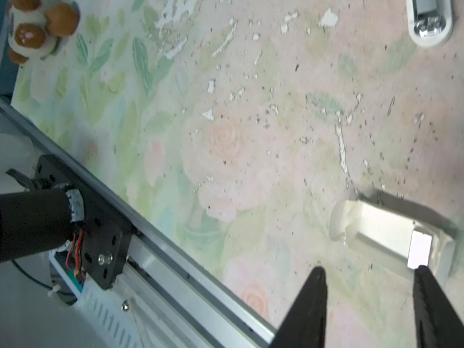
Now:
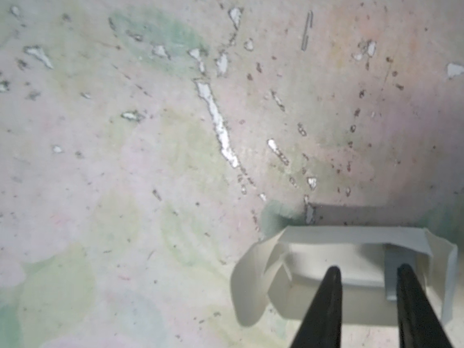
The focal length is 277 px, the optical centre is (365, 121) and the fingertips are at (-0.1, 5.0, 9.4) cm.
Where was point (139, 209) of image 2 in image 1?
[295, 189]
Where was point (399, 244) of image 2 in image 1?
[423, 228]
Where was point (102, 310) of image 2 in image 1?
[263, 245]
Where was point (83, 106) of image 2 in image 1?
[285, 133]
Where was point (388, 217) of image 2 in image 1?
[424, 215]
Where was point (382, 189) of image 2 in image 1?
[422, 197]
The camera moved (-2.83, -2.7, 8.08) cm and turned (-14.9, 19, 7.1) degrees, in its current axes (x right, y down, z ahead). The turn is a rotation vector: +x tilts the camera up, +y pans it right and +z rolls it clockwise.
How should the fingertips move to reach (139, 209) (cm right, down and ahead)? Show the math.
Same point in image 1: (295, 189)
Lens distortion: small
Corrected for the turn = (295, 189) rotated by (14.9, -19, -7.1) degrees = (195, 135)
Parallax in y = 135 - 209 = -74 px
Pixels from centre = 135 - 121 = 14 px
Depth = (focal length · move down - pixels from centre · move ahead) / parallax = (277 · (-2.7) - 14 · 8.08) / (-74) = (-747.9 - 113.12) / (-74) = -861.02 / (-74) = 11.6 cm
Right of the camera ≈ -9.5 cm
Down from the camera ≈ 3.4 cm
Offset = (right, down, depth) - fingertips = (-9.5, 3.4, 11.6) - (-0.1, 5.0, 9.4) = (-9.4, -1.6, 2.2) cm
Would the fingertips close on that exact spot? no
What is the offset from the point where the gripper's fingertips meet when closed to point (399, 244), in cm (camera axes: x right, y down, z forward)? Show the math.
Same point in image 1: (423, 228)
Lens distortion: small
Corrected for the turn = (423, 228) rotated by (14.9, -19, -7.1) degrees = (337, 148)
Parallax in y = 148 - 244 = -96 px
Pixels from centre = 148 - 121 = 27 px
Depth = (focal length · move down - pixels from centre · move ahead) / parallax = (277 · (-2.7) - 27 · 8.08) / (-96) = (-747.9 - 218.16) / (-96) = -966.06 / (-96) = 10.1 cm
Right of the camera ≈ 1.2 cm
Down from the camera ≈ 4.2 cm
Offset = (right, down, depth) - fingertips = (1.2, 4.2, 10.1) - (-0.1, 5.0, 9.4) = (1.3, -0.8, 0.7) cm
Would the fingertips close on that exact spot? maybe
